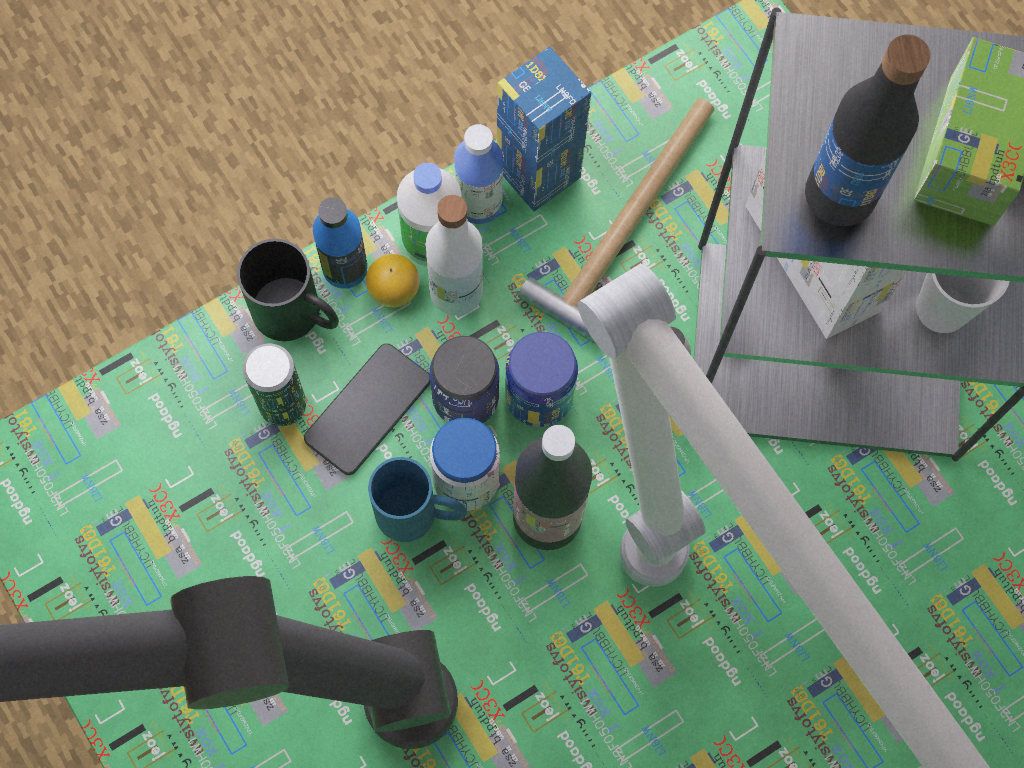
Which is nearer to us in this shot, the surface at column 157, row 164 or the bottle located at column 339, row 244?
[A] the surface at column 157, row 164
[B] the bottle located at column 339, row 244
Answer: [B]
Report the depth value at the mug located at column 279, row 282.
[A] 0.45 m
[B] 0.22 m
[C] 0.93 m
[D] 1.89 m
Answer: [D]
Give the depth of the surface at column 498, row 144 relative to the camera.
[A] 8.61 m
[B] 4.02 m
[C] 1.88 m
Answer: [C]
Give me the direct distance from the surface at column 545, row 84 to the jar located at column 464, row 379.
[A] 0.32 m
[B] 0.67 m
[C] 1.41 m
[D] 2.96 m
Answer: [A]
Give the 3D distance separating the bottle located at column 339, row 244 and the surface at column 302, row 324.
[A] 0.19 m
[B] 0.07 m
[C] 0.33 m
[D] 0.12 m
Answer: [D]
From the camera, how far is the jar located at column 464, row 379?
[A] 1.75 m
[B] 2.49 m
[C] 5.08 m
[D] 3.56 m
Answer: [A]
